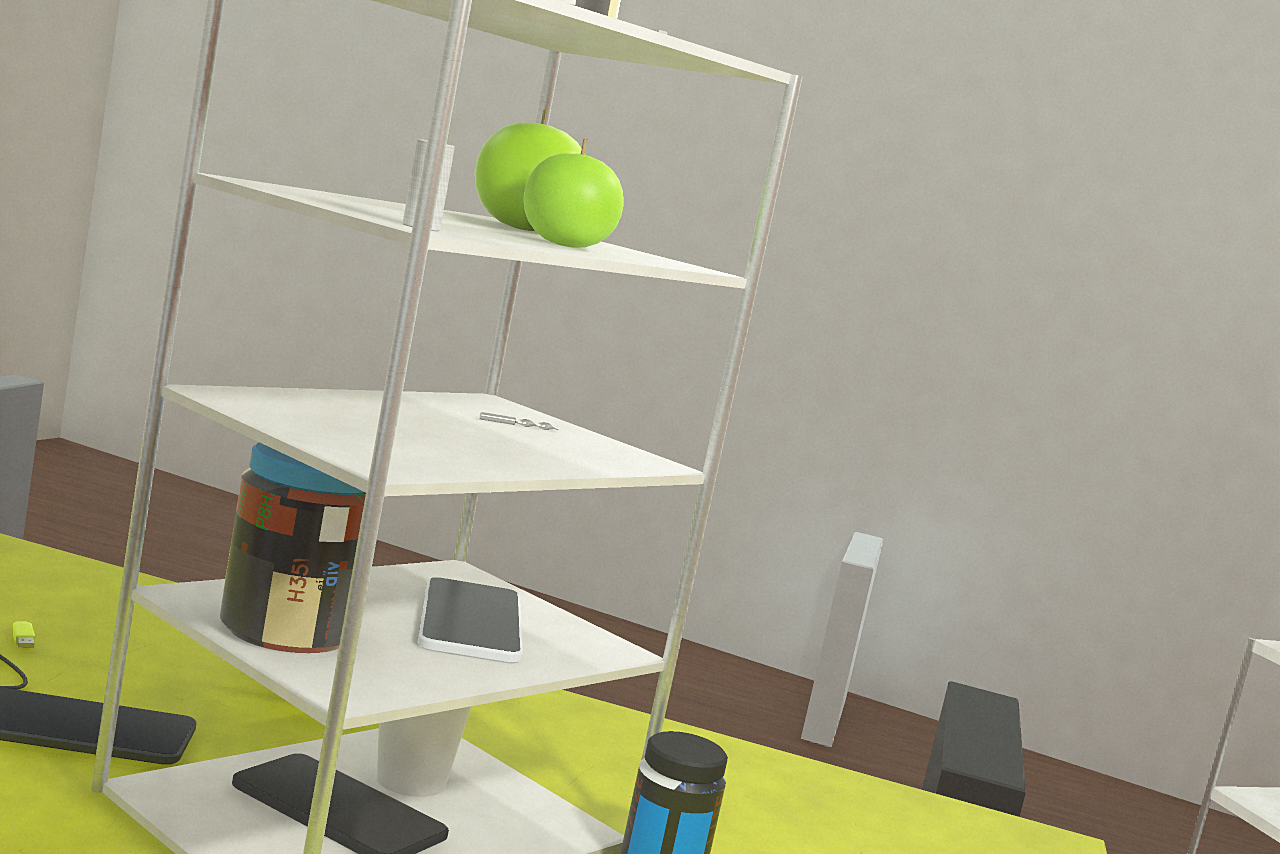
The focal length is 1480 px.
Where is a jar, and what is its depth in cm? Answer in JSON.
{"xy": [676, 796], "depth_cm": 100.1}
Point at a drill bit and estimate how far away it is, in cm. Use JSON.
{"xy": [514, 421], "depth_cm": 106.7}
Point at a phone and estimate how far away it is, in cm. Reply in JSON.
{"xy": [350, 808], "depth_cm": 102.2}
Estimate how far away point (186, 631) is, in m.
0.938
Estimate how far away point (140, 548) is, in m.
0.977
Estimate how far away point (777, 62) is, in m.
4.106
